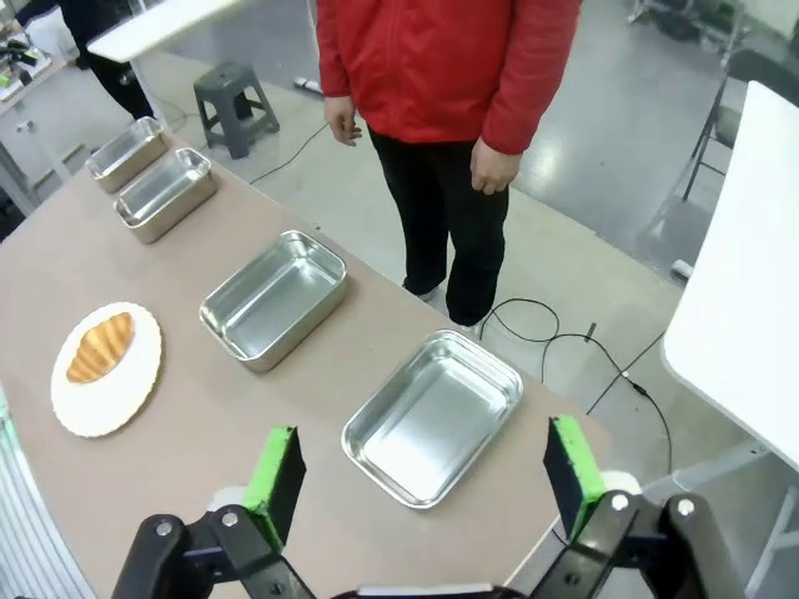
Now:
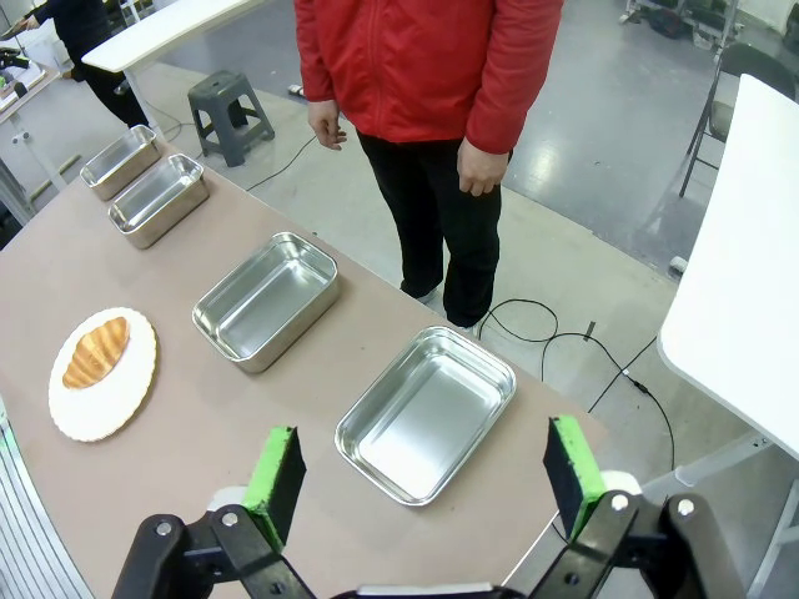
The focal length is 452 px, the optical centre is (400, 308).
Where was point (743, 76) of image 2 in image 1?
[751, 83]
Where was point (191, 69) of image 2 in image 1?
[196, 59]
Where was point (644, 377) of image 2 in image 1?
[643, 380]
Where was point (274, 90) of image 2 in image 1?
[280, 82]
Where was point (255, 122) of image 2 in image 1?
[260, 115]
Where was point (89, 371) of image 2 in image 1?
[93, 366]
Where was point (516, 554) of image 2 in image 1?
[517, 557]
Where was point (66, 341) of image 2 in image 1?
[70, 335]
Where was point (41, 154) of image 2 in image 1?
[45, 142]
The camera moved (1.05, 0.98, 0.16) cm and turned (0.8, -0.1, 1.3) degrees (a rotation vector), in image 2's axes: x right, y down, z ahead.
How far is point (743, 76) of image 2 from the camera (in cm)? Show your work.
Match in image 1: (751, 83)
Lens distortion: too large to triangulate
Depth ~ 92.4 cm
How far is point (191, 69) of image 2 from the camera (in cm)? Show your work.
Match in image 1: (196, 59)
Lens distortion: too large to triangulate
Depth ~ 306.6 cm
